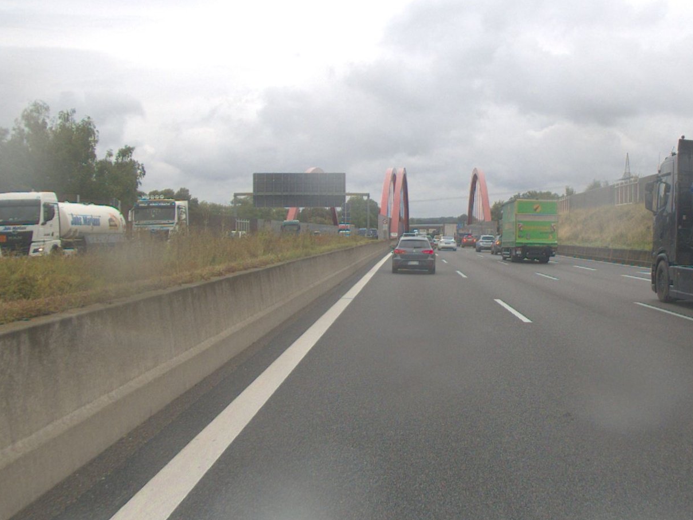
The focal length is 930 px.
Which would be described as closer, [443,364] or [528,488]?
[528,488]

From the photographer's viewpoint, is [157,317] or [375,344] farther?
[375,344]

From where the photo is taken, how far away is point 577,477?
19.2 feet

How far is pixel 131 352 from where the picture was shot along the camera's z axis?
24.7 ft

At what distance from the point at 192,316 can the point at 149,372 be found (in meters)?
1.73

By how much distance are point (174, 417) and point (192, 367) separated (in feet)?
4.35

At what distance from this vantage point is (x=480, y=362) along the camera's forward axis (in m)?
11.4

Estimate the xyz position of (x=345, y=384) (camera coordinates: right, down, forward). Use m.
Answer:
(0.00, 1.21, 9.51)

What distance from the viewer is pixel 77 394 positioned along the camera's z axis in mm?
6298

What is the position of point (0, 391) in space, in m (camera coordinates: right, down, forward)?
(-1.85, 0.67, 5.20)

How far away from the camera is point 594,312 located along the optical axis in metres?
19.1

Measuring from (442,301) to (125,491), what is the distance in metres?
16.5

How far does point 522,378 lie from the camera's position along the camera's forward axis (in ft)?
33.0

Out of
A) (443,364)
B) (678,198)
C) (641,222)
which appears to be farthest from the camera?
(641,222)

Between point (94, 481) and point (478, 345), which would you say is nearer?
point (94, 481)

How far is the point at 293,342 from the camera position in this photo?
13.2 meters

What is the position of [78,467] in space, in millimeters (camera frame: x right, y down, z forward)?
(-1664, 1234, 6011)

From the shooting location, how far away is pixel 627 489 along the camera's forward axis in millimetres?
5626

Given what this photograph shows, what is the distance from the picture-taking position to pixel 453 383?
31.9 ft

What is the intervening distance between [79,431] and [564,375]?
5.87 m

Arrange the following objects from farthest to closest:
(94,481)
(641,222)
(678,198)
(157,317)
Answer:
(641,222) > (678,198) > (157,317) > (94,481)

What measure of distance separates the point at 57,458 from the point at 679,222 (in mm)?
18939

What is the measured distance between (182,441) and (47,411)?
1.38m
